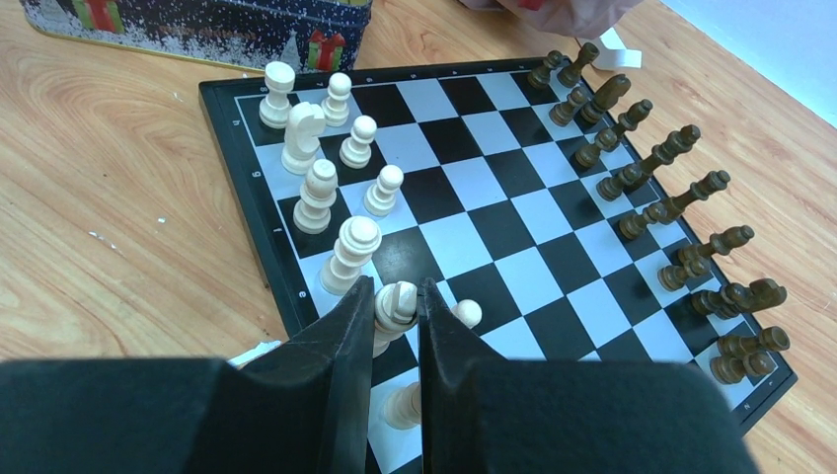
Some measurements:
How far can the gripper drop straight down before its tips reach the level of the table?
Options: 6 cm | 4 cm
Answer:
6 cm
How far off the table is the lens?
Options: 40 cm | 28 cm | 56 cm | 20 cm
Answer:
20 cm
